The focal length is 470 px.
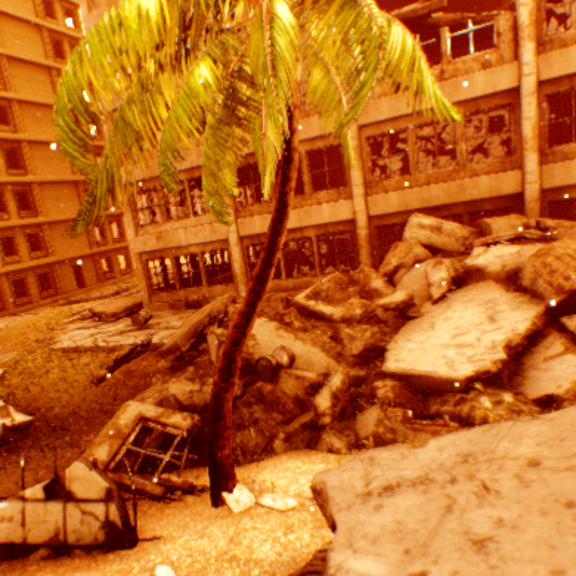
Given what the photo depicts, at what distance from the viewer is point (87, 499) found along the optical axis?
5.48 meters

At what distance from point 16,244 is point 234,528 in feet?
110

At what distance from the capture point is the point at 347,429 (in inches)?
357

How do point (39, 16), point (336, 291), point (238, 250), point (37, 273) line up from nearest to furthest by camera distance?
point (336, 291) → point (238, 250) → point (37, 273) → point (39, 16)

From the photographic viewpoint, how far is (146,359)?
14.0 metres

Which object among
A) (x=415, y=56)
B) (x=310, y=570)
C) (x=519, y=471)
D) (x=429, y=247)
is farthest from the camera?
(x=429, y=247)

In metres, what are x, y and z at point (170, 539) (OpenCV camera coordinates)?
(-1.51, 3.24, 5.68)

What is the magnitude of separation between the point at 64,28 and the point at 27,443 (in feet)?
133

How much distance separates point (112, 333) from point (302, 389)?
10053 mm

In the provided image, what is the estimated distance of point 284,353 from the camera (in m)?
10.4

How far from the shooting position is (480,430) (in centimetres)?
424

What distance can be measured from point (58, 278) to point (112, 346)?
24.1 meters

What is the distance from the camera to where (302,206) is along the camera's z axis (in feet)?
59.6

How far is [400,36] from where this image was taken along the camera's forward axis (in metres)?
6.90

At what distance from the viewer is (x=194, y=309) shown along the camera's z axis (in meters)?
19.9

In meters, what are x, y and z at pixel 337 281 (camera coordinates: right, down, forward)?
(1.42, -0.14, 15.00)

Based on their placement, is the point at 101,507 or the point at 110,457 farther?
the point at 110,457

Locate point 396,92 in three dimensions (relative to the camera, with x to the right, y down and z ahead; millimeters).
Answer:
(3332, -6222, 16521)

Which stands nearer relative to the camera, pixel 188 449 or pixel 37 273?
pixel 188 449

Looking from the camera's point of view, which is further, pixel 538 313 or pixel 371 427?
pixel 538 313

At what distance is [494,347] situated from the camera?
9.53 meters

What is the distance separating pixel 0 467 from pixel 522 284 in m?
12.0

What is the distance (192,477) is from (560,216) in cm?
2099
